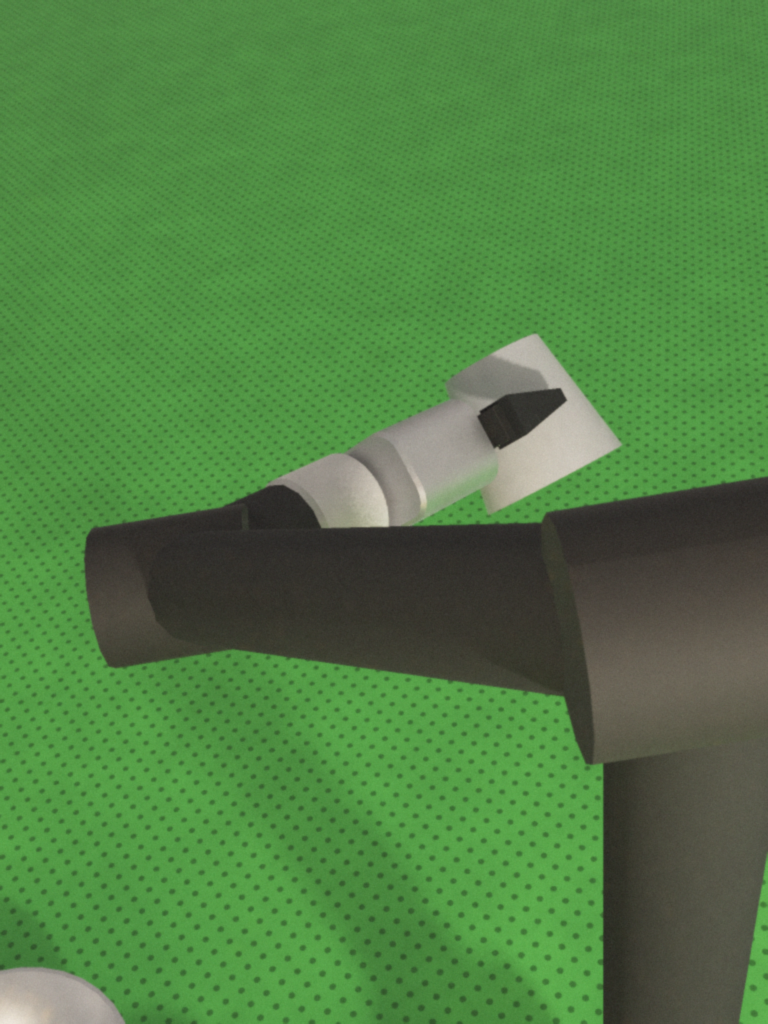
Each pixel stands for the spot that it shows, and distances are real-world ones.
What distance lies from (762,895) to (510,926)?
179 millimetres

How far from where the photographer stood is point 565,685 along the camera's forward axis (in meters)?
0.365

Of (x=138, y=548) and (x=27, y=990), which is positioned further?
(x=27, y=990)

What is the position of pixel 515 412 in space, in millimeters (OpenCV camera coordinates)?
(67, -51, 680)

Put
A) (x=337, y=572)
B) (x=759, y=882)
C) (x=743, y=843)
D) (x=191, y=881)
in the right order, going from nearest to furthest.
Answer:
1. (x=743, y=843)
2. (x=759, y=882)
3. (x=337, y=572)
4. (x=191, y=881)

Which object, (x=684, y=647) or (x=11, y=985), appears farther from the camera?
(x=11, y=985)

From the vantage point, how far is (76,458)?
1429 millimetres

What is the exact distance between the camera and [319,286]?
1632mm

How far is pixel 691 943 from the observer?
1.377ft

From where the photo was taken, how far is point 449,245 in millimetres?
1668

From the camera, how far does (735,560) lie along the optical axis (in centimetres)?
31.7

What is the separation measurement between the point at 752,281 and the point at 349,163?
0.626m

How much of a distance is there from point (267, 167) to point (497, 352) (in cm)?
123.3

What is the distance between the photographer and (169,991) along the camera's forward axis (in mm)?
941

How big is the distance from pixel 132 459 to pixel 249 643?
0.918 m

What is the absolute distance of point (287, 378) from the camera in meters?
1.493

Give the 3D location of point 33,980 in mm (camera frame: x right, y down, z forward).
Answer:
(-237, 317, 901)
